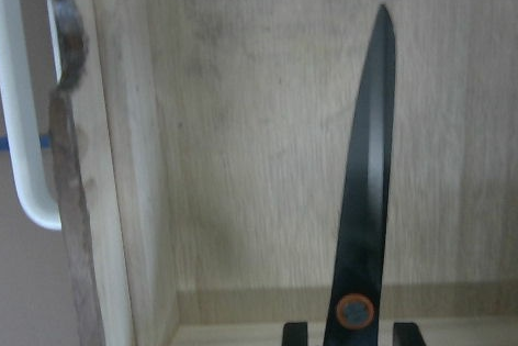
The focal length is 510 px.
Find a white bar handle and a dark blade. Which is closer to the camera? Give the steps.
White bar handle: pixel (37, 202), depth ≈ 23.3 cm
Dark blade: pixel (352, 343), depth ≈ 14.4 cm
Depths: 14.4 < 23.3
Answer: dark blade
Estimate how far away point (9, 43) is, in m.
0.22
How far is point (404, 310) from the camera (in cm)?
27.8
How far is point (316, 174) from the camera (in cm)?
26.4
